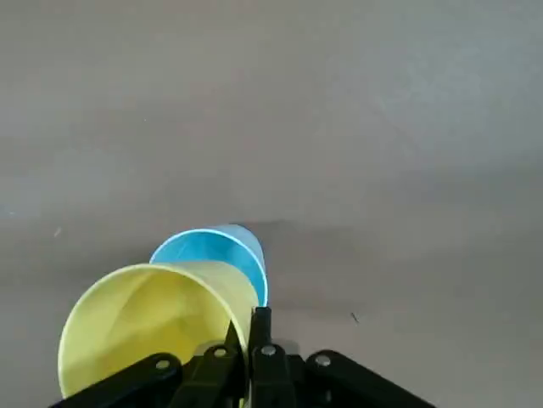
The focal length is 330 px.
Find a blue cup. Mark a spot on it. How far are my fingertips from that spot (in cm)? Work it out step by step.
Where the fingertips would meet: at (254, 320), depth ≈ 15.6 cm
Blue cup: at (189, 242), depth ≈ 24.0 cm
Forward = object depth − fingertip depth = 24.0 − 15.6 = 8.4 cm
Right of the fingertips ≈ -5.2 cm
Down from the fingertips ≈ -2.7 cm
Straight-line distance = √(forward² + right² + down²) = √(8.4² + (-5.2)² + (-2.7)²) = 10.2 cm
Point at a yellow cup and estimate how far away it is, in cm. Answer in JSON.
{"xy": [144, 309], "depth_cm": 17.2}
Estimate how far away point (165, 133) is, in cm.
27.8
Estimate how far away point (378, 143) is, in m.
0.267
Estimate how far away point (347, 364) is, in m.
0.101
